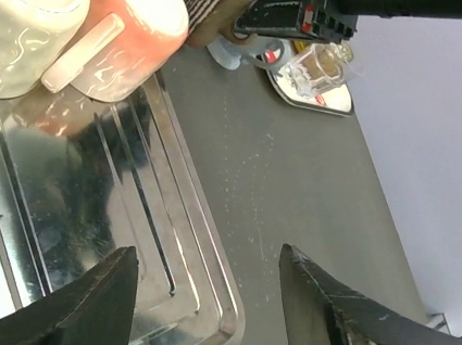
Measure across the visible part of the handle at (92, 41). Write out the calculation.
True size ≈ 7.2 cm
Opposite edges: (47, 88), (118, 16)
Size in the image = √((118 − 47)² + (88 − 16)²) = 101 px
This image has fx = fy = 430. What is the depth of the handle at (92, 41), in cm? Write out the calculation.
Depth = focal length × true size / size in the image = 430 × 7.2 / 101 = 30.7 cm
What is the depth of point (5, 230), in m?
0.277
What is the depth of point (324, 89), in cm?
65.2
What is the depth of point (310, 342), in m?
0.105
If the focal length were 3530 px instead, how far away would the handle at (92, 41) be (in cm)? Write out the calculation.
Depth = focal length × true size / size in the image = 3530 × 7.2 / 101 = 251.6 cm
